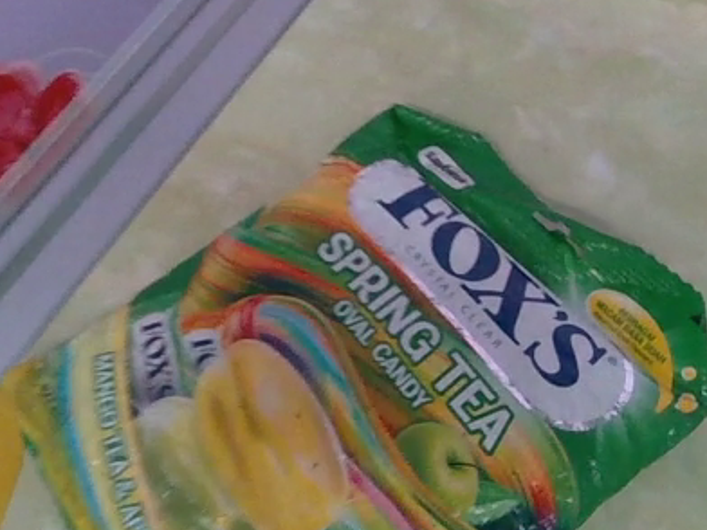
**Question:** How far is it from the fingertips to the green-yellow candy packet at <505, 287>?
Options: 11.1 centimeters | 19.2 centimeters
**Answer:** 11.1 centimeters

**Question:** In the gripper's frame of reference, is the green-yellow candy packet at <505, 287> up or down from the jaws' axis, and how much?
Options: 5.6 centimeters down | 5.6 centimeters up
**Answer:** 5.6 centimeters down

